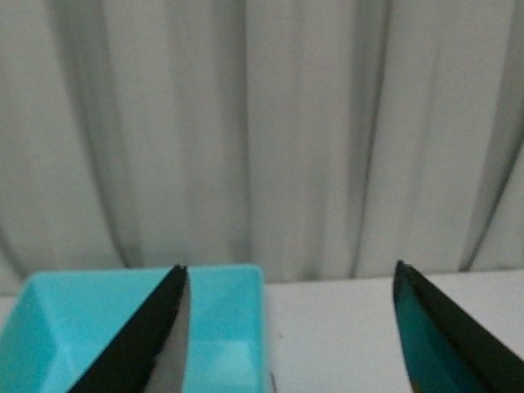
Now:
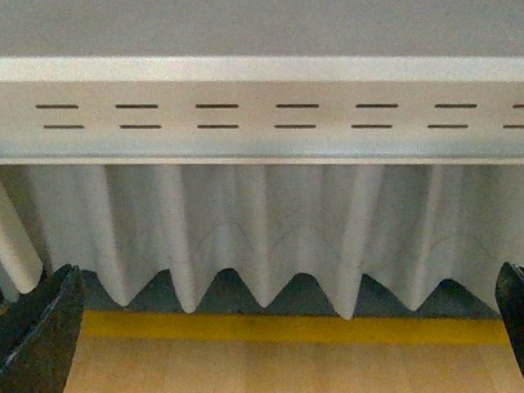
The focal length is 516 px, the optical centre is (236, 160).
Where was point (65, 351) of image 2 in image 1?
on the gripper
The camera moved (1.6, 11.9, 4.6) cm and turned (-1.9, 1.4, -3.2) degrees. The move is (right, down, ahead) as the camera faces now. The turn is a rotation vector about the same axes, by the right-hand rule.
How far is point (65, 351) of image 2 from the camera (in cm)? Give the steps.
In image 1: it moves with the camera, so can't triangulate
Depth ≈ 9.0 cm
